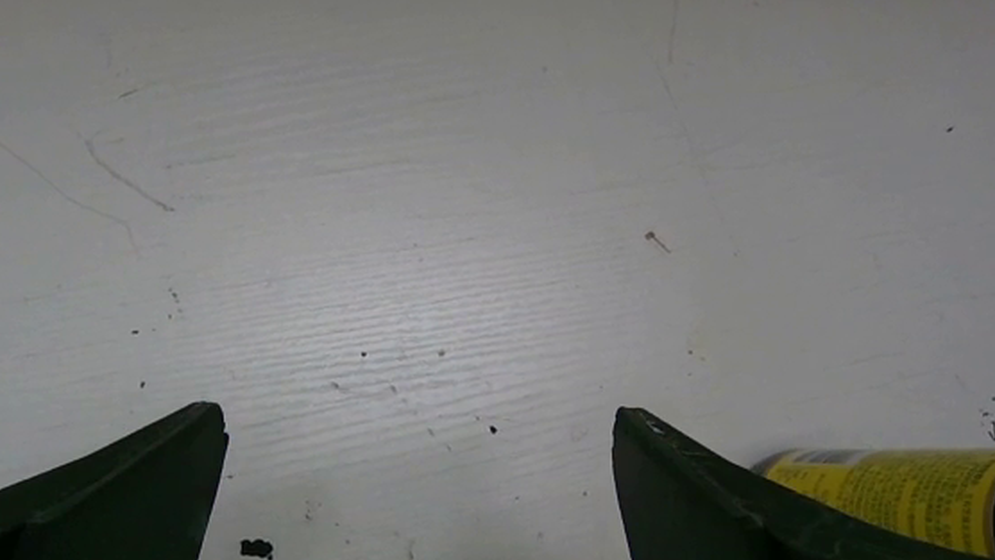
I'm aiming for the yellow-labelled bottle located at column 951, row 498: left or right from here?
Right.
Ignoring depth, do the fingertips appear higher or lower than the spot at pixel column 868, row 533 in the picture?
Higher.
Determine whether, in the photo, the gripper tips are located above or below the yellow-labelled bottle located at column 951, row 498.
Above.
